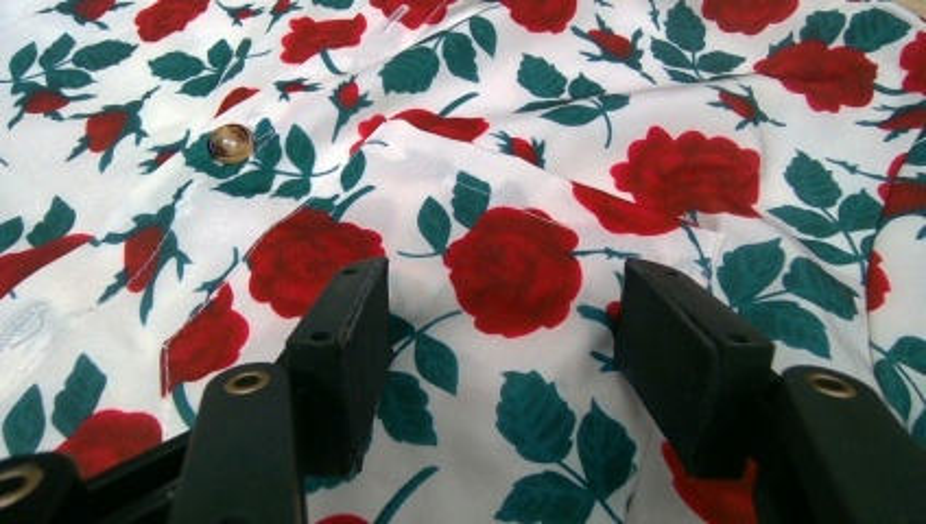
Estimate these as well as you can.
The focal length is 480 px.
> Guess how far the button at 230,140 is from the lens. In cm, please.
About 13.7 centimetres.
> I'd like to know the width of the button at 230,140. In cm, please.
About 1.3 centimetres.
